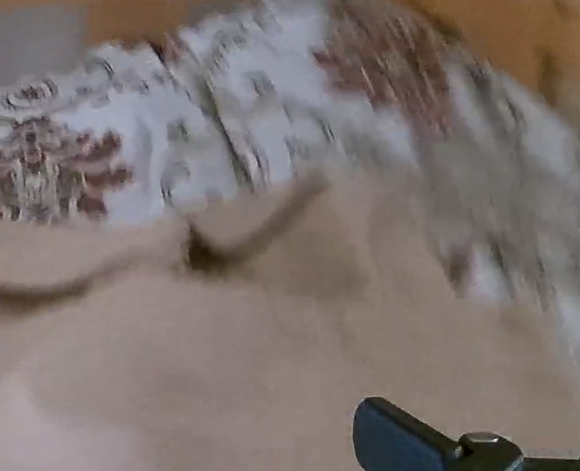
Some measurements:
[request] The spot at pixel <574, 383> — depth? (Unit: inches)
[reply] 10.2 inches
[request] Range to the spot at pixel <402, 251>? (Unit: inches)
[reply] 13.2 inches
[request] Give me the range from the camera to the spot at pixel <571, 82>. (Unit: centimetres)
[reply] 49.3 centimetres
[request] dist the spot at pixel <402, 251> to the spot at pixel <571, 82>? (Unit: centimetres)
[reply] 29.2 centimetres
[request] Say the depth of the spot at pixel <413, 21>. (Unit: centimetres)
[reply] 61.1 centimetres
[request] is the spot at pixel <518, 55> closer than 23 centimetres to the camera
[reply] no
